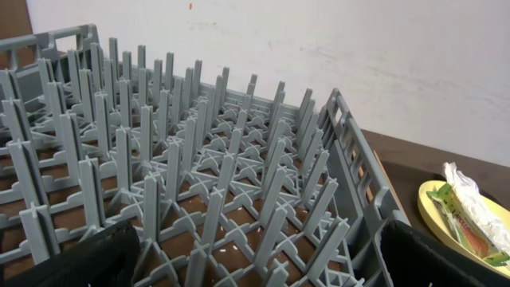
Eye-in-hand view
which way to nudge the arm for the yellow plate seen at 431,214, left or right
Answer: right
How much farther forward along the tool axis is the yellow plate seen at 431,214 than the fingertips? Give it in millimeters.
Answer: 227 millimeters
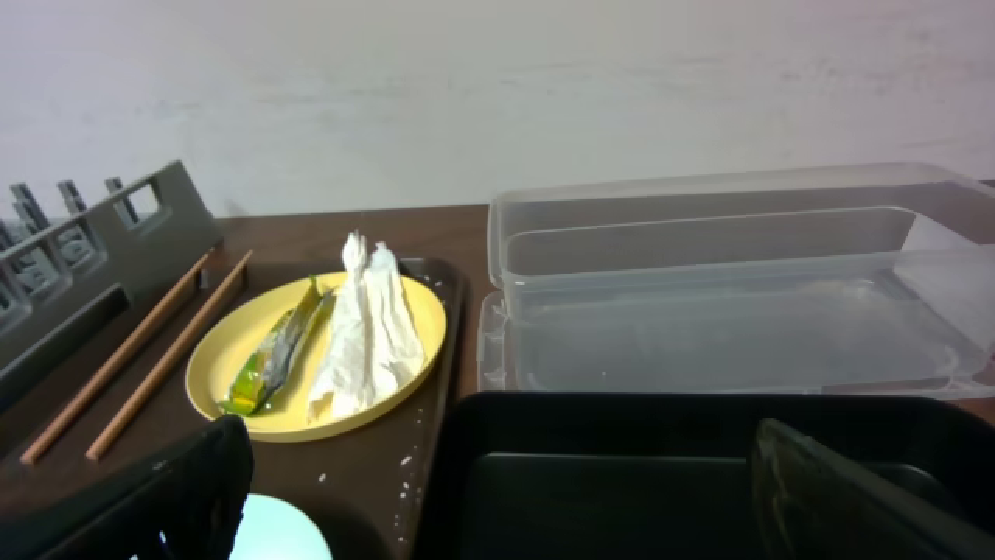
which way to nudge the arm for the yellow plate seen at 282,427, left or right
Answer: left
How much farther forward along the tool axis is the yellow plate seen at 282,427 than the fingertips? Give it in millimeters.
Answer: 179 millimeters
